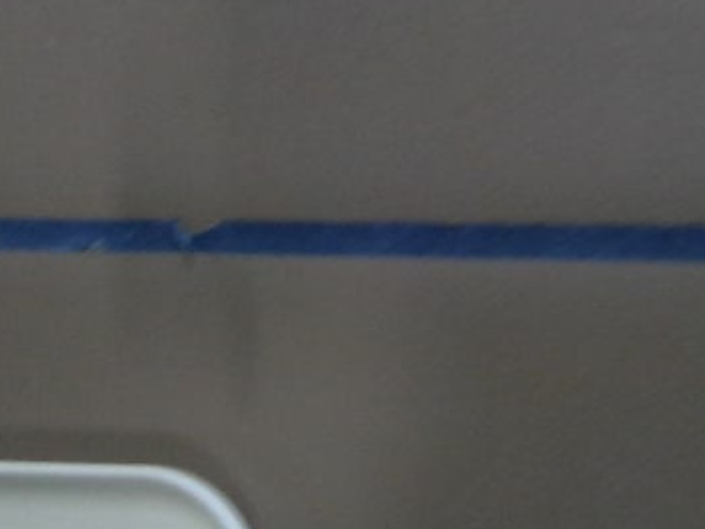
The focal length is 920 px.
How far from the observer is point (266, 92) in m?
0.268

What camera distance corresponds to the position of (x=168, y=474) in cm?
26.1

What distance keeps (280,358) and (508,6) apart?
11.6 centimetres

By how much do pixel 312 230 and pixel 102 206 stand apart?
6.6 centimetres

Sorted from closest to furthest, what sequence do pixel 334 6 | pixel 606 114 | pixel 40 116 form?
pixel 606 114, pixel 334 6, pixel 40 116

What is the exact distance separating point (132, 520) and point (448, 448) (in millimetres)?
94

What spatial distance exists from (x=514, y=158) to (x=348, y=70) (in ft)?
0.176

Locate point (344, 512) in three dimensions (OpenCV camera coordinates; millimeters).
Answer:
(-2, 68, 257)

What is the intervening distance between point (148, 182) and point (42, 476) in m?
0.090

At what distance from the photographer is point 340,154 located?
0.261 meters

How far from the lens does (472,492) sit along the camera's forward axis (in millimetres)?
248

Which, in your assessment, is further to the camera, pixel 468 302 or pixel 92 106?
pixel 92 106

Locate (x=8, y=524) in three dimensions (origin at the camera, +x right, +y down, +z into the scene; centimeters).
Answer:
(-10.2, 7.7, 28.1)

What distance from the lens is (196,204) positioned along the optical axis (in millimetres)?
272

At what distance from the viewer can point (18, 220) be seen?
0.944ft

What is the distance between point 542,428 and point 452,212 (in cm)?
6.3

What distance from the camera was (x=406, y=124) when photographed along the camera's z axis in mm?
256

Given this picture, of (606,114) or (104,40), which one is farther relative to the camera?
(104,40)

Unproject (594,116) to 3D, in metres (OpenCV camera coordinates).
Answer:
(0.064, -0.039, 0.242)

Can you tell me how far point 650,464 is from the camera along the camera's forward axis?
0.236 metres

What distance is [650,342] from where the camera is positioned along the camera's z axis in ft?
0.776

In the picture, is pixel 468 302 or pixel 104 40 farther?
pixel 104 40

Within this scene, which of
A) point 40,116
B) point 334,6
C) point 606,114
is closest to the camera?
point 606,114
